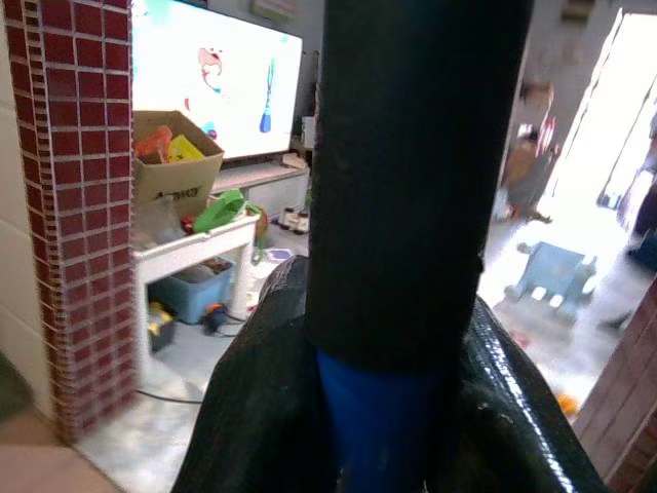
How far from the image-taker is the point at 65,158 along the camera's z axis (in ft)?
2.318

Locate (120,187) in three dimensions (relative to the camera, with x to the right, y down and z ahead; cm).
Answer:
(-41.5, -11.1, 82.3)

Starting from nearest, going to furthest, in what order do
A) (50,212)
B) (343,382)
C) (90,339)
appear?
1. (343,382)
2. (50,212)
3. (90,339)

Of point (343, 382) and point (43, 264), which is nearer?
point (343, 382)

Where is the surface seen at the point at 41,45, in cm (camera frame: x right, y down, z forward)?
(-43.0, -29.5, 62.1)

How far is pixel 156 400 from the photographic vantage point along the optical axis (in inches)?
42.43

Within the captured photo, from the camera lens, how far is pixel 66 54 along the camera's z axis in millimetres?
652

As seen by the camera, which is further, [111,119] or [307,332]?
[111,119]

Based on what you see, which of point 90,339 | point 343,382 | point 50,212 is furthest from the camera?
point 90,339

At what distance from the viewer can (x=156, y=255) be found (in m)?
1.025

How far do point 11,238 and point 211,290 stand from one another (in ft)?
2.123

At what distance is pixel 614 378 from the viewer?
1.631 feet

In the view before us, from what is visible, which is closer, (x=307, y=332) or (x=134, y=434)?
(x=307, y=332)

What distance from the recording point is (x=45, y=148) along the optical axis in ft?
2.225

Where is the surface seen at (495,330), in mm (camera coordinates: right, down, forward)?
(27, 14, 68)

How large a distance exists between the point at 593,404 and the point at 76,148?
2.864 ft

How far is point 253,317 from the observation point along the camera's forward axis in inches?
2.86

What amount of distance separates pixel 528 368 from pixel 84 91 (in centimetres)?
81.9

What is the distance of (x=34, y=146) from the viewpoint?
67.5 centimetres

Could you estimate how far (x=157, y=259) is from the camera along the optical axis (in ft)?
3.390

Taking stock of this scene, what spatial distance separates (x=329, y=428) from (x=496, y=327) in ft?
0.104

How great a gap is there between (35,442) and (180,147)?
33.13 inches

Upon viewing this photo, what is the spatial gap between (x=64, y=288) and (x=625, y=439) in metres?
0.886
